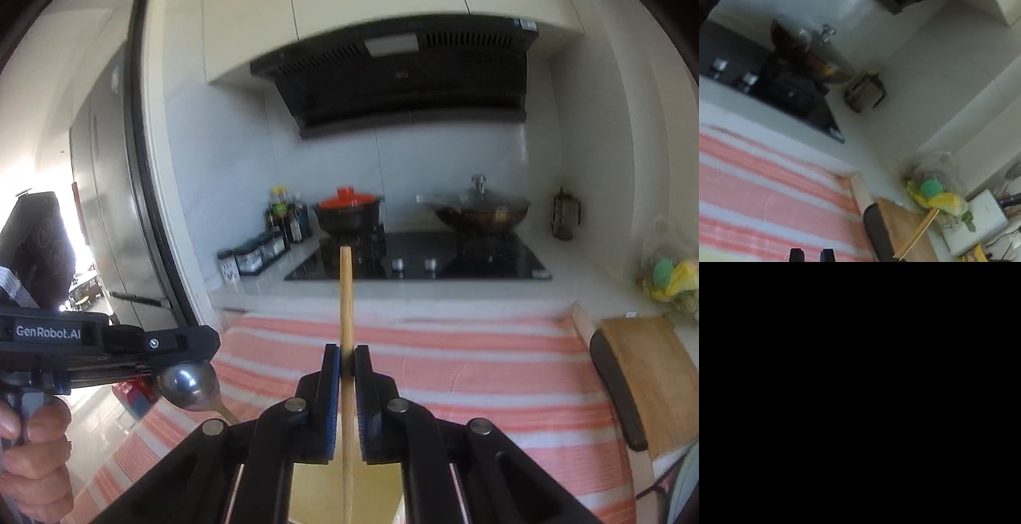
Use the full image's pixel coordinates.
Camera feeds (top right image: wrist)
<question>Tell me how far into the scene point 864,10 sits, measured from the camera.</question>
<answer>That's 106 centimetres.</answer>
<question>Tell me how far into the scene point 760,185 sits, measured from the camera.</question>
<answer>That's 49 centimetres.</answer>
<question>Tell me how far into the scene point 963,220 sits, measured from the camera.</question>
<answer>That's 90 centimetres.</answer>
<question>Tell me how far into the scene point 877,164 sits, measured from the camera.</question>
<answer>That's 91 centimetres.</answer>
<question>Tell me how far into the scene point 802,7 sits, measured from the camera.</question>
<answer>That's 97 centimetres.</answer>
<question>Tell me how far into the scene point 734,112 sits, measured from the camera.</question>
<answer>That's 52 centimetres.</answer>
